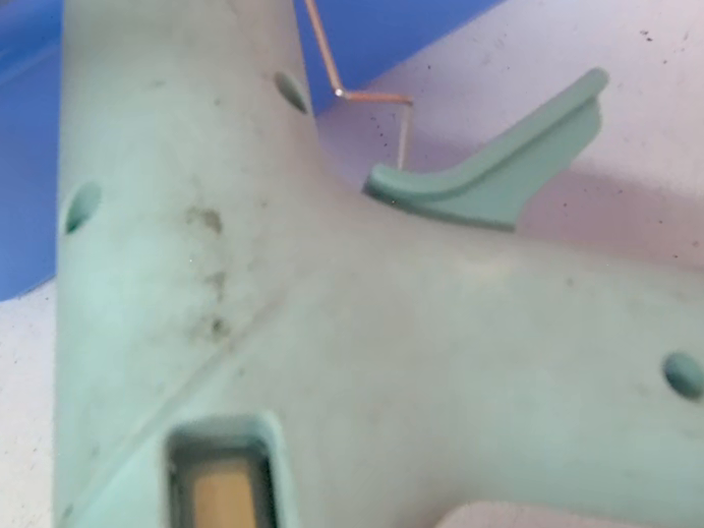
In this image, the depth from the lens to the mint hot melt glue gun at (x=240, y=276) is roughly 8.6 cm.
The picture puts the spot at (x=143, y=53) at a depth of 9.9 cm.
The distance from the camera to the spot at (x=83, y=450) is 8.0 cm.
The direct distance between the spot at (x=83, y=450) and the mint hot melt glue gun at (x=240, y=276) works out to 2.7 cm.
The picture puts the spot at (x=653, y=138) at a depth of 27.1 cm.
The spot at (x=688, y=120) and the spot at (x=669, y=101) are 1.0 cm apart.
